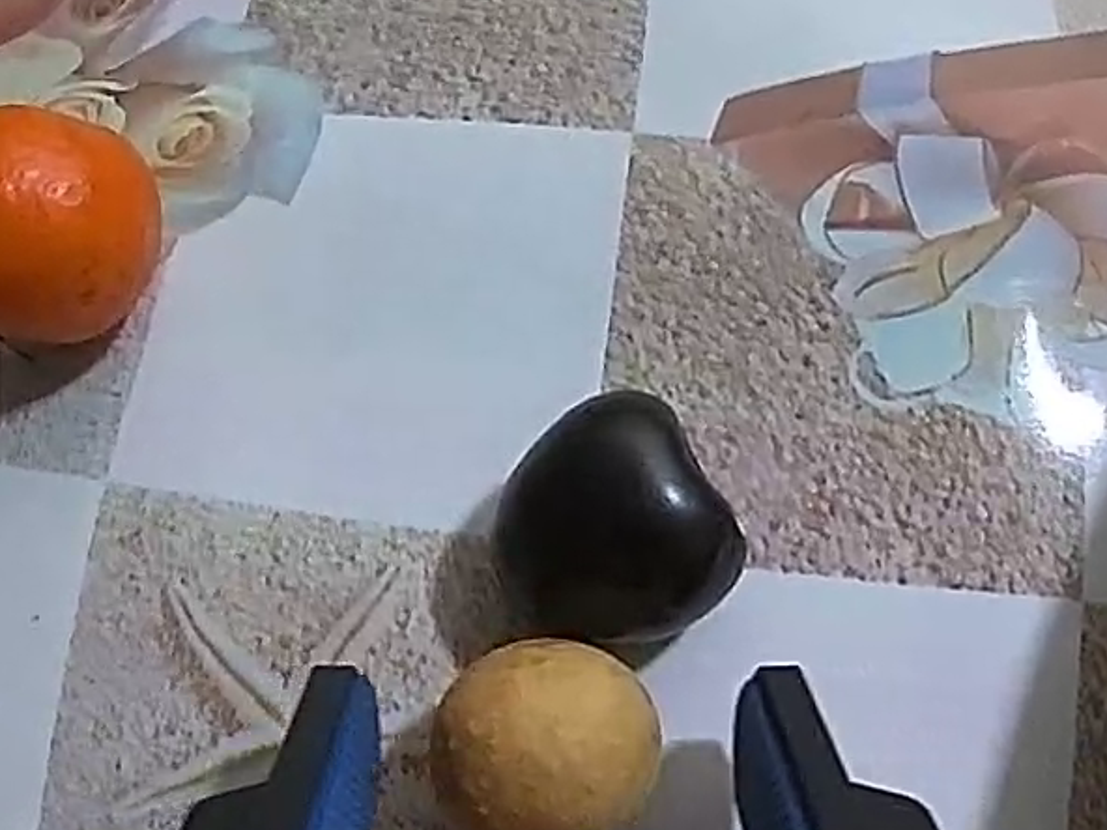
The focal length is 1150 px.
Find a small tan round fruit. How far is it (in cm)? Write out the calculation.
Pixel: (545, 759)
Opposite edges: (432, 749), (661, 749)
Apparent span = 661 - 432 = 229 px
Actual span ≈ 2.4 cm
Distance = focal length × actual span / apparent span = 1150 × 2.4 / 229 = 12.1 cm
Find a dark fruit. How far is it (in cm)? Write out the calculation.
Pixel: (618, 533)
Opposite edges: (546, 432), (669, 637)
Apparent span = √((669 - 546)² + (637 - 432)²) = 239 px
Actual span ≈ 2.7 cm
Distance = focal length × actual span / apparent span = 1150 × 2.7 / 239 = 13.0 cm
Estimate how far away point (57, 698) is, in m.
0.142
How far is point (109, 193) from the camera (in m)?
0.139
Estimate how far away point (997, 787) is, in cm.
12.8
